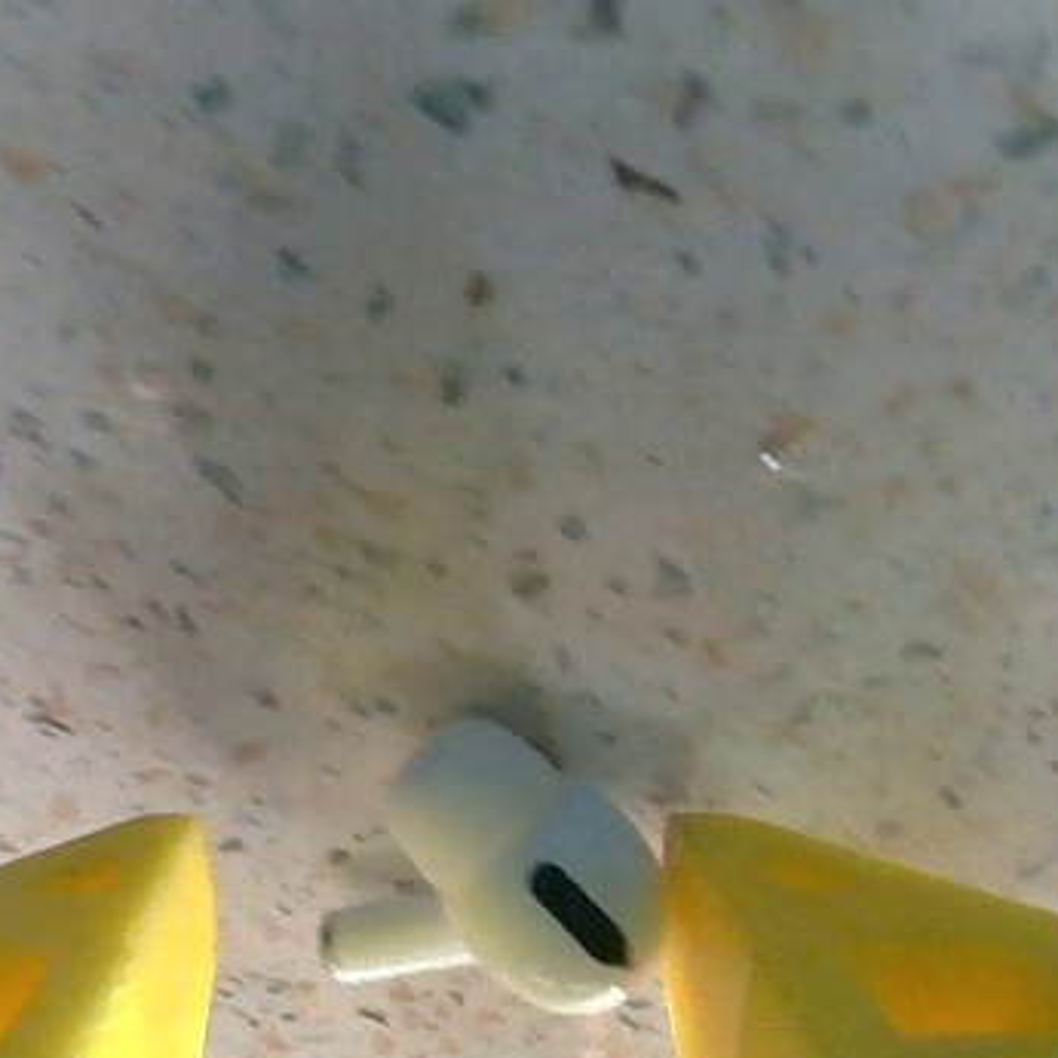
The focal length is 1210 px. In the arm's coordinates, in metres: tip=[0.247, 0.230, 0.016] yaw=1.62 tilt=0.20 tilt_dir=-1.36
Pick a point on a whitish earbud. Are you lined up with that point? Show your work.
Whitish earbud: pixel (525, 863)
Where the gripper would land: (436, 875)
Offset right in the image: about 0.007 m
Offset up in the image: about 0.006 m
Image right, in the arm's axes = (cos(yaw), sin(yaw)) = (cos(1.62), sin(1.62)) = (-0.049, 0.999)
Image up, in the arm's axes = (-sin(yaw), cos(yaw)) = (-0.999, -0.049)
Move = offset right * image right + offset up * image up = 0.007 * (-0.049, 0.999) + 0.006 * (-0.999, -0.049) = (-0.006, 0.007) m
Goal = tip + move = (0.247, 0.230) + (-0.006, 0.007) = (0.241, 0.237) m
Distance to move = sqrt((-0.006)^2 + 0.007^2) = 0.009 m
Lined up (within 0.02 m)? 0.009 < 0.02, so yes
